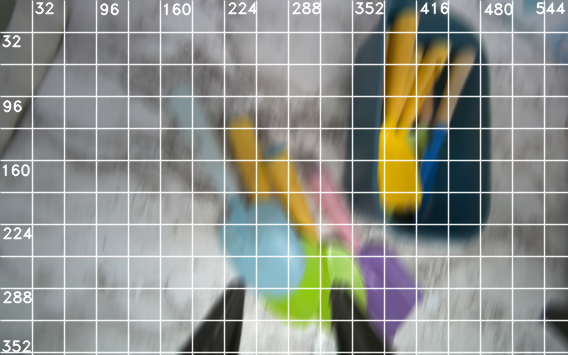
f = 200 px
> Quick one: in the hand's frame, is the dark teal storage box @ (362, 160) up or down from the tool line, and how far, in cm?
1.4 centimeters up
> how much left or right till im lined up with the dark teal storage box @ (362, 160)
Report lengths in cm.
7.8 centimeters to the right
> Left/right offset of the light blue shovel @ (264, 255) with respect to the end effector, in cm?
2.0 centimeters to the left
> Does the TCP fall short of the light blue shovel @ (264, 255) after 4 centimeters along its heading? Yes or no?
yes
